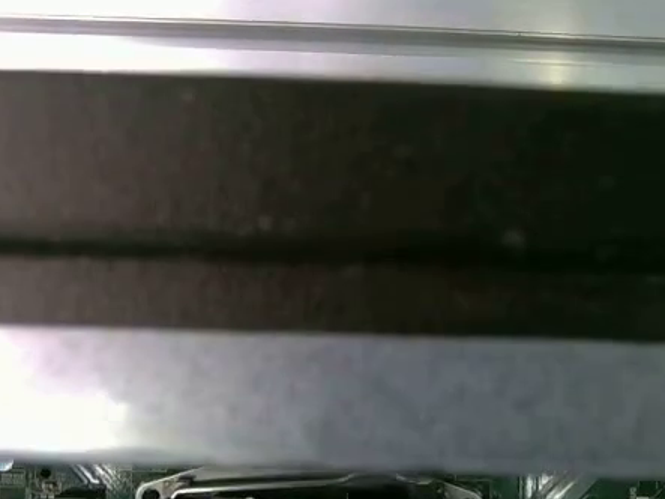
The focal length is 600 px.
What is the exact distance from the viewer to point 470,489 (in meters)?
0.171

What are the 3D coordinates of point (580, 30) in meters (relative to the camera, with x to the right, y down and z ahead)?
(0.085, -0.075, 0.207)

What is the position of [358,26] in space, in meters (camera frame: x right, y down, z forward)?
(0.009, -0.076, 0.207)

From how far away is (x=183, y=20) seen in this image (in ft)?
0.681

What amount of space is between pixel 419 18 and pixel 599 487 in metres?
0.162

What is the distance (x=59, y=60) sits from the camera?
0.681 ft

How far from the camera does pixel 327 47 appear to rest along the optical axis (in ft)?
0.682

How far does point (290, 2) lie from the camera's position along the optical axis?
207mm

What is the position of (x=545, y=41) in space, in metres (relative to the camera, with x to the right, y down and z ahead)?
(0.074, -0.072, 0.208)

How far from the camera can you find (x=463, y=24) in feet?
0.679

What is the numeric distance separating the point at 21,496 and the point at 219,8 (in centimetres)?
16.7

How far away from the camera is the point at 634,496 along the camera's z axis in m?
0.172

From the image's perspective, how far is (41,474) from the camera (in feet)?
0.568

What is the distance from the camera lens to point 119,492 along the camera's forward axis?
0.173m

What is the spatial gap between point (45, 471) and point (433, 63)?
0.588 feet

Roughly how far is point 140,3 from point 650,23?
176 millimetres
